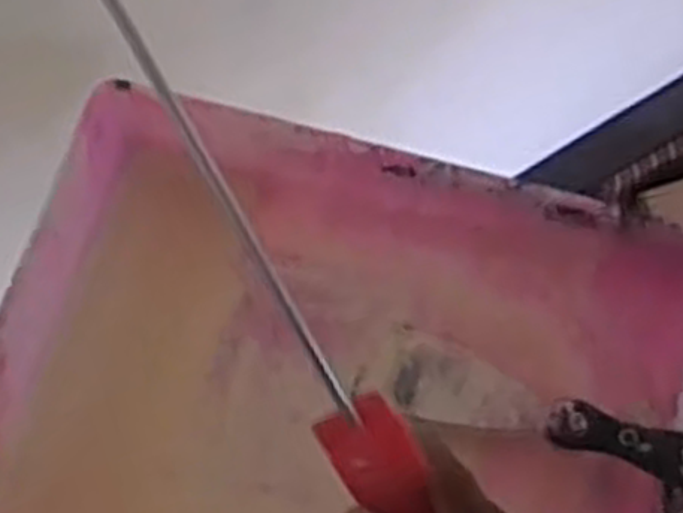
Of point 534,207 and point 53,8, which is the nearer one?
point 534,207

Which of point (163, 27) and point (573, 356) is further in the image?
point (163, 27)

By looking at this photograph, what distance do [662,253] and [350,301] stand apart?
17.0cm

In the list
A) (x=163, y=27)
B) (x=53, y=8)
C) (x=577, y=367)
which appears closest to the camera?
(x=577, y=367)

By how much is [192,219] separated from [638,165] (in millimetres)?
1456

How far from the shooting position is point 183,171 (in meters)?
0.661

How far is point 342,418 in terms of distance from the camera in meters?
0.446

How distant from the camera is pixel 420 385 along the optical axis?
614 mm

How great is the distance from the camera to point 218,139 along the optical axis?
0.662m

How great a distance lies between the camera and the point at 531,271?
0.639m

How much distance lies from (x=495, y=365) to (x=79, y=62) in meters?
0.335

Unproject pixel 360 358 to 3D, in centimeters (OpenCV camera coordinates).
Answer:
(1.0, 5.6, 63.2)

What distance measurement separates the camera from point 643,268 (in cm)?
62.3

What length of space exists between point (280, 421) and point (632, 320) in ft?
0.645

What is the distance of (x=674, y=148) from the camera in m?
2.024

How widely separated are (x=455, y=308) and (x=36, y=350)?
0.237 m

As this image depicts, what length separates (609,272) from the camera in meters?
0.629

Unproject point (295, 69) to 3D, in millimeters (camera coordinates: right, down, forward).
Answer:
(-44, -171, 1065)

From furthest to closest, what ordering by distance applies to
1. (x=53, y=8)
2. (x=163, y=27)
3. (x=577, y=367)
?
(x=163, y=27) → (x=53, y=8) → (x=577, y=367)

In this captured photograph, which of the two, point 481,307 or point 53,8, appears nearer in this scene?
point 481,307

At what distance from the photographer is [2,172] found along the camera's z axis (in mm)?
790

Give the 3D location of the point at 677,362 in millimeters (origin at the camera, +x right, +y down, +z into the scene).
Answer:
(175, 56, 606)

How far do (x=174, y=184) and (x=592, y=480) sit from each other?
0.284 metres
